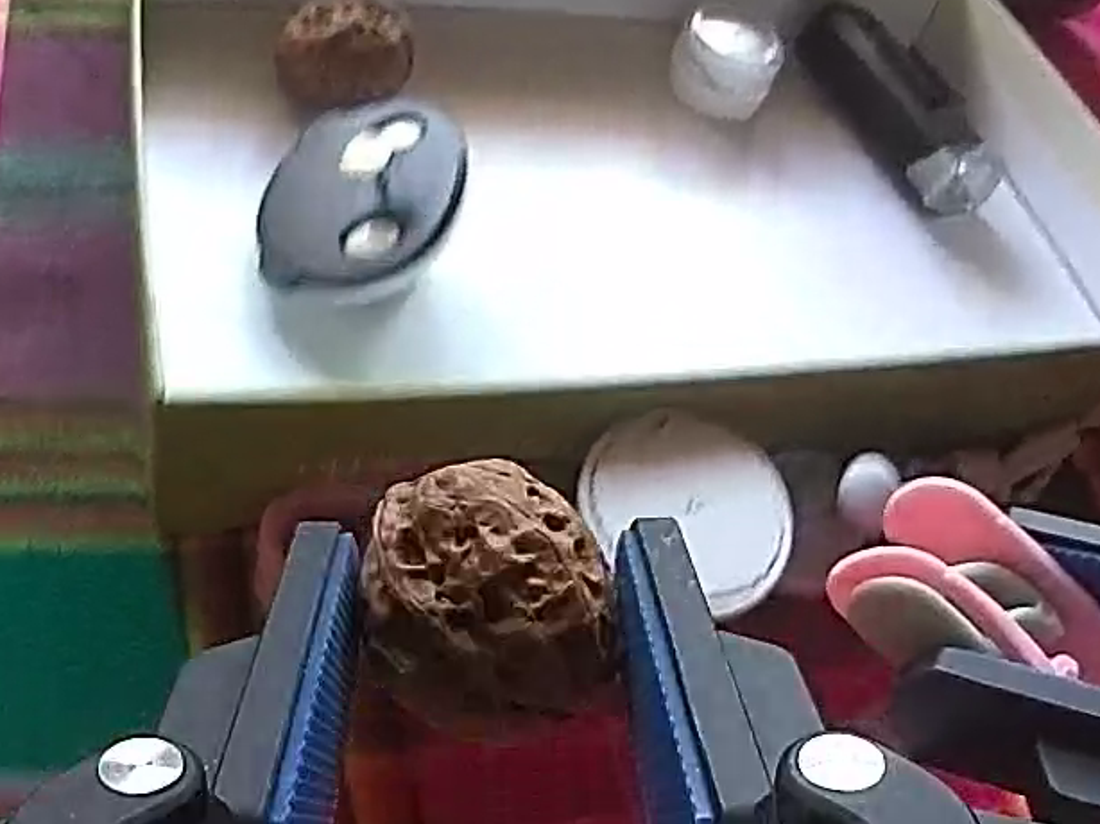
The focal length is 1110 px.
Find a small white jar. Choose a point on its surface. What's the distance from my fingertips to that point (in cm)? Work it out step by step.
Where the fingertips would meet: at (479, 561), depth ≈ 13.1 cm
Small white jar: at (728, 61), depth ≈ 26.6 cm
Ahead = object depth - fingertip depth = 26.6 - 13.1 = 13.5 cm
Right of the fingertips ≈ 6.1 cm
Down from the fingertips ≈ -8.7 cm
Total distance = √(ahead² + right² + down²) = √(13.5² + 6.1² + (-8.7)²) = 17.2 cm
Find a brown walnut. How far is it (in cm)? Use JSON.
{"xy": [484, 615], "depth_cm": 10.6}
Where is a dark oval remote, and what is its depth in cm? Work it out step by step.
Location: (360, 199)
Edge pixels: (262, 197), (463, 191)
Span in the image = √((463 - 262)² + (197 - 191)²) = 201 px
Actual span ≈ 3.8 cm
Distance from the camera = focal length · actual span / span in the image = 1110 · 3.8 / 201 = 21.0 cm
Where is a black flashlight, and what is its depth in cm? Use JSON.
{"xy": [894, 113], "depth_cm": 27.3}
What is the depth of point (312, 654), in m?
0.096
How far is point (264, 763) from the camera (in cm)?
7.9
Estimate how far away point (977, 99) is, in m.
0.304
